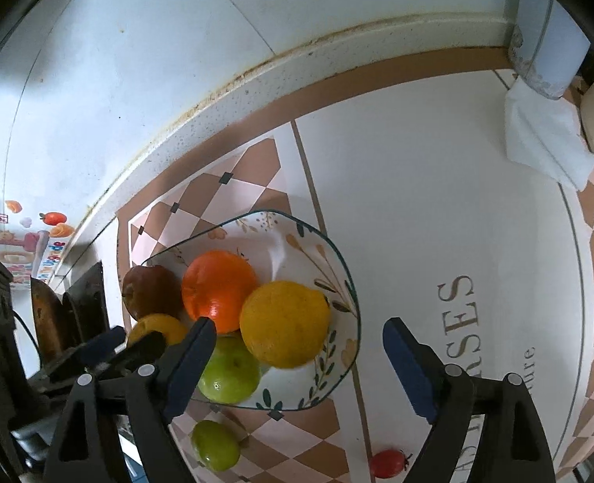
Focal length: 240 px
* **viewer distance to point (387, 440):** 14.4 centimeters
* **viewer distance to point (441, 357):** 14.2 centimeters
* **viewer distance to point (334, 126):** 19.7 centimeters
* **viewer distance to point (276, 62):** 17.9 centimeters
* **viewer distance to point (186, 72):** 16.5 centimeters
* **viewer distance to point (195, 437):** 17.4 centimeters
